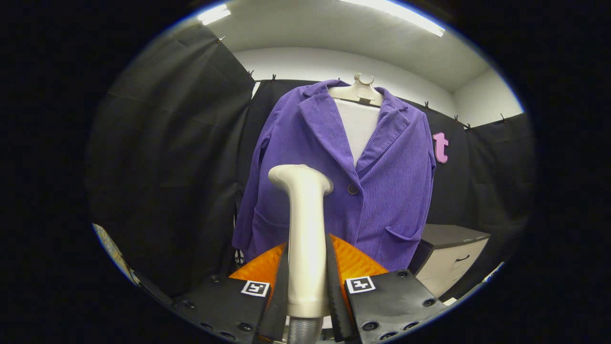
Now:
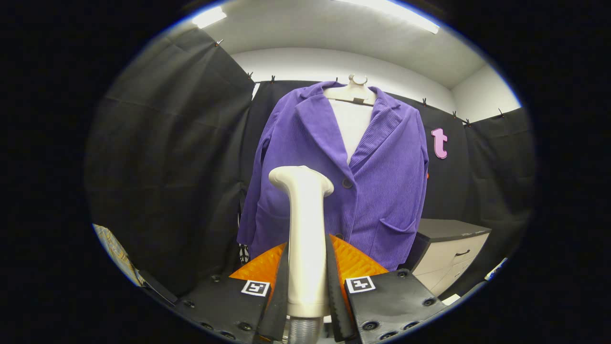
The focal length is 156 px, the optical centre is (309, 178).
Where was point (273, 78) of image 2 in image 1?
[274, 77]
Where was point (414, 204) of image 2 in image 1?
[420, 211]
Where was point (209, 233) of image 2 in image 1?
[204, 234]
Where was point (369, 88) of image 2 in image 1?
[375, 88]
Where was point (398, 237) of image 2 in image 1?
[403, 245]
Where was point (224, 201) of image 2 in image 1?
[219, 202]
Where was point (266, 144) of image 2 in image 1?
[265, 144]
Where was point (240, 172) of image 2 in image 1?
[237, 173]
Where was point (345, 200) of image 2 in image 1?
[350, 207]
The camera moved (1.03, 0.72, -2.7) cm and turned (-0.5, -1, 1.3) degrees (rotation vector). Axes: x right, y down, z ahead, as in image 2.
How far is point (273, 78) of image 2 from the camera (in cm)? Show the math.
Same point in image 1: (274, 77)
Lens distortion: too large to triangulate
Estimated depth ≈ 116.5 cm
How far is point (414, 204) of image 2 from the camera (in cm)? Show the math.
Same point in image 1: (420, 211)
Lens distortion: too large to triangulate
Estimated depth ≈ 30.1 cm
